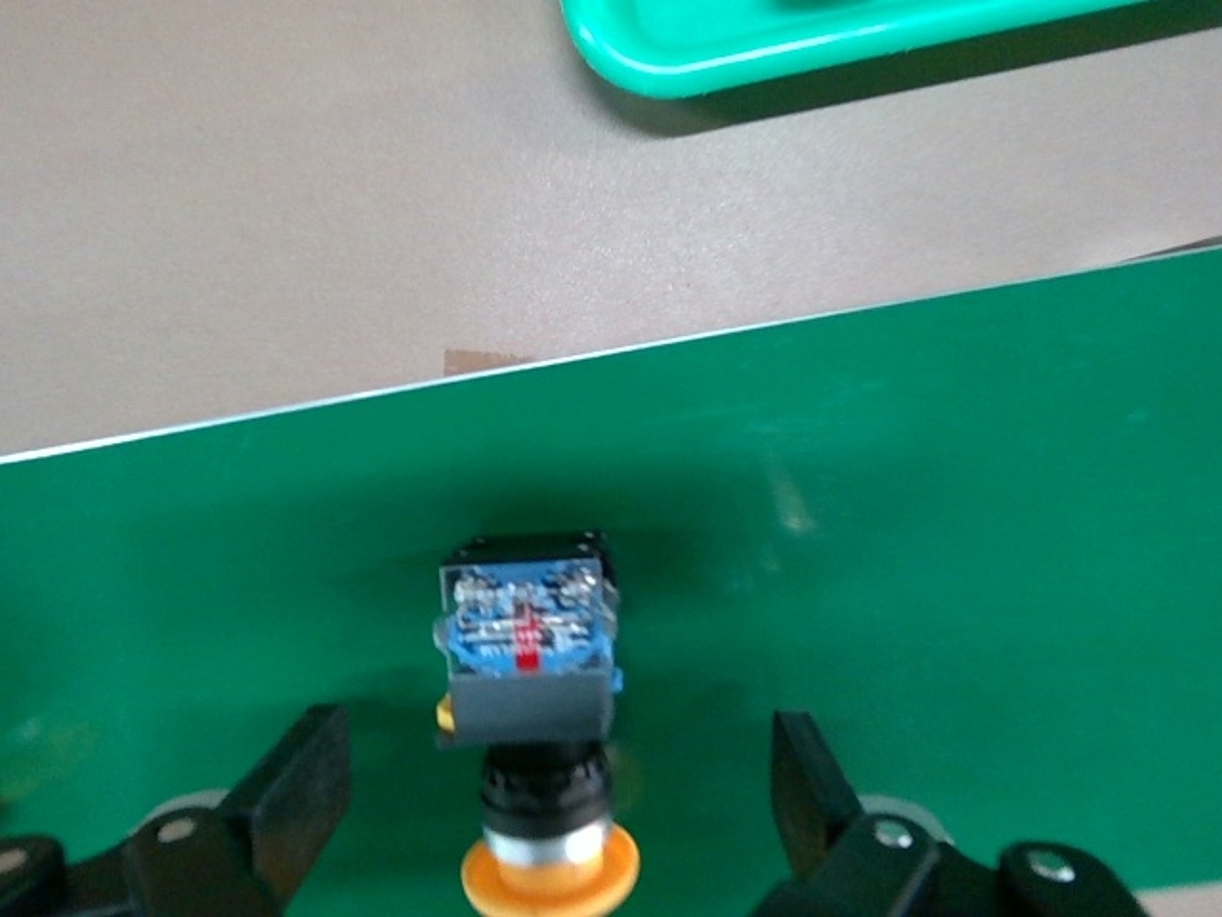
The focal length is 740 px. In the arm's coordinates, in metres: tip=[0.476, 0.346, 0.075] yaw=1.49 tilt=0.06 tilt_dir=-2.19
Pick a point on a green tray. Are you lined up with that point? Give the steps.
Green tray: pixel (669, 48)
Going straight down, the gripper lands at: (567, 730)
Error right in the image ≈ 0.024 m
Error up in the image ≈ 0.176 m
Image right, in the arm's axes = (cos(yaw), sin(yaw)) = (cos(1.49), sin(1.49)) = (0.081, 0.997)
Image up, in the arm's axes = (-sin(yaw), cos(yaw)) = (-0.997, 0.081)
Move = error right × image right + error up × image up = 0.024 × (0.081, 0.997) + 0.176 × (-0.997, 0.081) = (-0.174, 0.038) m
New position = tip + move = (0.476, 0.346) + (-0.174, 0.038) = (0.302, 0.384) m
Length of the move = √((-0.174)² + 0.038²) = 0.178 m
Lined up (within 0.02 m)? 0.178 ≥ 0.02, so no
